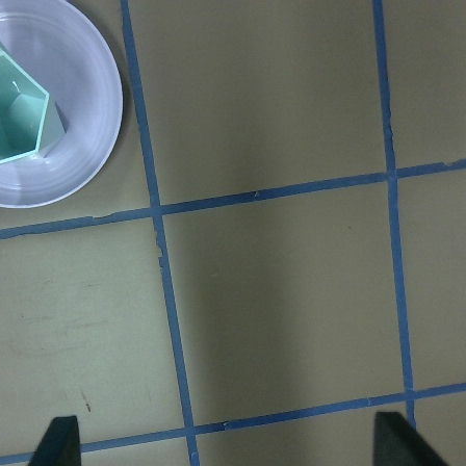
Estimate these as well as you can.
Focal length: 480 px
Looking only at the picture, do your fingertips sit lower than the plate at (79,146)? Yes.
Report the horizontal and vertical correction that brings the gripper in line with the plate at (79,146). Left by 4.7 inches, up by 4.9 inches.
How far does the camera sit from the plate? 18.5 inches.
